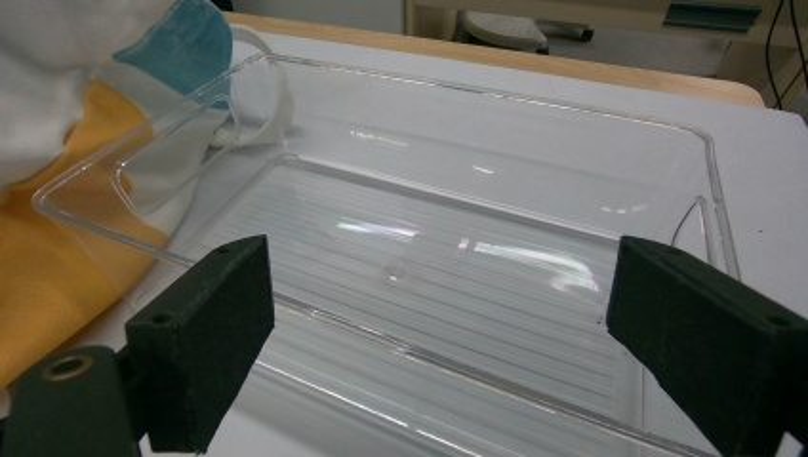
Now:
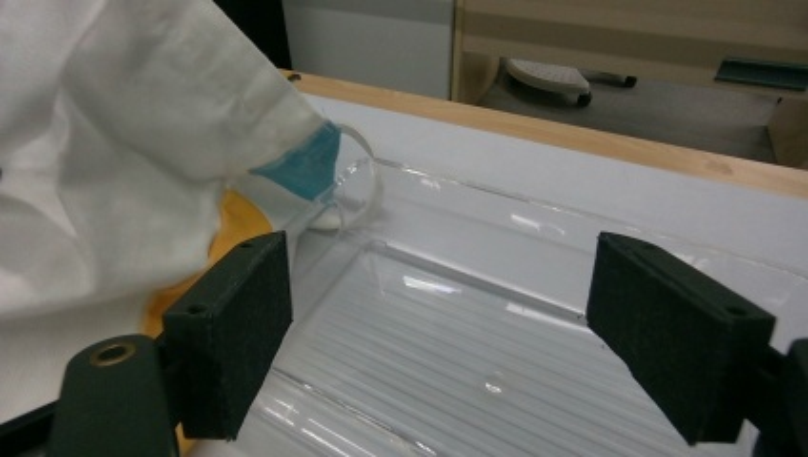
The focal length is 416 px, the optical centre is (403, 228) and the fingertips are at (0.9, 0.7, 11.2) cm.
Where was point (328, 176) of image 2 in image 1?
[215, 71]
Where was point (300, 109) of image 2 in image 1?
out of view
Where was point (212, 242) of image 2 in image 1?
[70, 131]
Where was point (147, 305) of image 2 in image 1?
[0, 202]
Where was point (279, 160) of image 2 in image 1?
[142, 40]
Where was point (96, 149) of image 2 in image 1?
out of view
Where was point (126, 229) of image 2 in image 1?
out of view
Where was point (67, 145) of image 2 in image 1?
out of view
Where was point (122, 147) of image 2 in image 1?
out of view
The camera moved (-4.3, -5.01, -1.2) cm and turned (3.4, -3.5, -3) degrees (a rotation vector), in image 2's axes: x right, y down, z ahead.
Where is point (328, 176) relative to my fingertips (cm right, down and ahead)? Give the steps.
Match in image 1: (215, 71)
Lens distortion: small
Corrected for the turn = (215, 71) rotated by (-3.4, 3.5, 3) degrees = (256, 94)
Parallax in y = 94 - 176 = -82 px
Pixels from centre = 94 - 228 = -134 px
Depth = (focal length * move down - pixels from centre * move ahead) / parallax = (416 * (-5.01) - (-134) * (-1.2)) / (-82) = (-2084.16 - 160.8) / (-82) = -2244.96 / (-82) = 27.4 cm
Right of the camera = (x - centre x) * depth / focal length = (328 - 403) * 27.4 / 416 = -4.9 cm
Down from the camera = (y - centre y) * depth / focal length = (176 - 228) * 27.4 / 416 = -3.4 cm
Offset = (right, down, depth) - fingertips = (-4.9, -3.4, 27.4) - (0.9, 0.7, 11.2) = (-5.8, -4.1, 16.2) cm
Between the fingers? no
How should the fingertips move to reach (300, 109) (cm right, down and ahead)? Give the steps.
Match in image 1: out of view, so can't triangulate
Depth by eye: about 21.2 cm
Right of the camera = (x - centre x) * depth / focal length = (300 - 403) * 21.2 / 416 = -5.2 cm
Down from the camera = (y - centre y) * depth / focal length = (109 - 228) * 21.2 / 416 = -6.1 cm
Offset = (right, down, depth) - fingertips = (-5.2, -6.1, 21.2) - (0.9, 0.7, 11.2) = (-6.1, -6.8, 10.0) cm
Between the fingers? no
